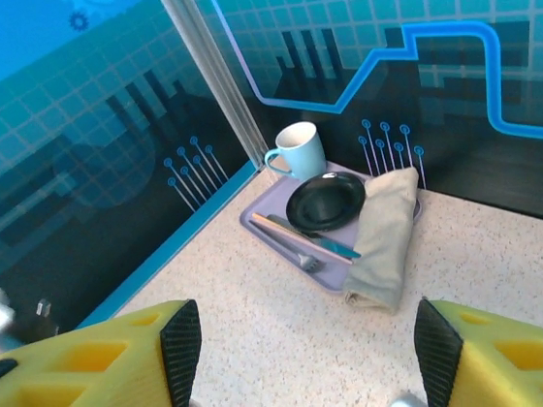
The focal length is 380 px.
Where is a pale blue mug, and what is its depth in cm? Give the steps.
Location: (298, 142)
Edge pixels: (285, 128), (302, 180)
Apparent size = √((302 − 285)² + (180 − 128)²) = 55 px
Physical size ≈ 10.9 cm
Depth = focal length × physical size / apparent size = 380 × 10.9 / 55 = 75.3 cm
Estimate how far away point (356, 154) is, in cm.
72.6
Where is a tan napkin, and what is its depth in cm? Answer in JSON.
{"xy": [373, 281], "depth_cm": 53.0}
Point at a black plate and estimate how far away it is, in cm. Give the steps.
Location: (329, 201)
Edge pixels: (286, 212), (365, 192)
Apparent size = √((365 − 286)² + (212 − 192)²) = 81 px
Physical size ≈ 14.7 cm
Depth = focal length × physical size / apparent size = 380 × 14.7 / 81 = 69.0 cm
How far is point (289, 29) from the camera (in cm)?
61.9
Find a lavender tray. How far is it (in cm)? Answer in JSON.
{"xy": [271, 203], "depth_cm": 77.1}
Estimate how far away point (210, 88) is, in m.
0.823
